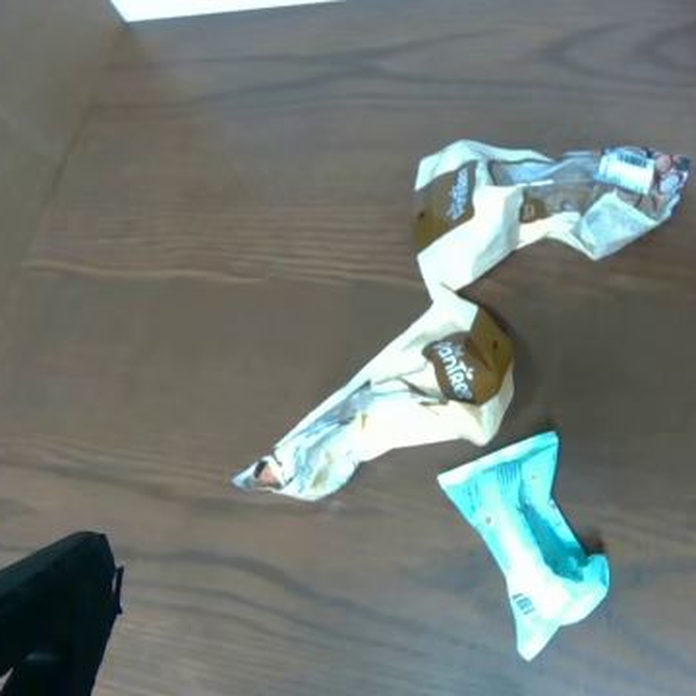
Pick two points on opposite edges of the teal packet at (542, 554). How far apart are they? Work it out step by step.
Actual span: about 11.2 cm
Edges: (495, 453), (574, 621)
Span in pixels = sqrt((574 - 495)^2 + (621 - 453)^2) = 186 px
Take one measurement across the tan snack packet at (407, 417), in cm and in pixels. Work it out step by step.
Actual span: about 17.6 cm
Edges: (319, 498), (502, 331)
Span in pixels = sqrt((502 - 319)^2 + (498 - 331)^2) = 248 px
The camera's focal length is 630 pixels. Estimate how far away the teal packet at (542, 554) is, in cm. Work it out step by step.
Distance = focal length * actual span / span in pixels = 630 * 11.2 / 186 = 37.9 cm
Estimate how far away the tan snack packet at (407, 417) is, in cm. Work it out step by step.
Distance = focal length * actual span / span in pixels = 630 * 17.6 / 248 = 44.7 cm
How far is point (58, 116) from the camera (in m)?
0.684
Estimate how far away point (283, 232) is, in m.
0.577
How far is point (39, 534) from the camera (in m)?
0.520
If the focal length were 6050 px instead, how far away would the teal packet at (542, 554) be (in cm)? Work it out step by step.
Distance = focal length * actual span / span in pixels = 6050 * 11.2 / 186 = 364.3 cm
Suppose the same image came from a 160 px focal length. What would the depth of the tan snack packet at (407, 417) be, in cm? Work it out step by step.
Distance = focal length * actual span / span in pixels = 160 * 17.6 / 248 = 11.4 cm
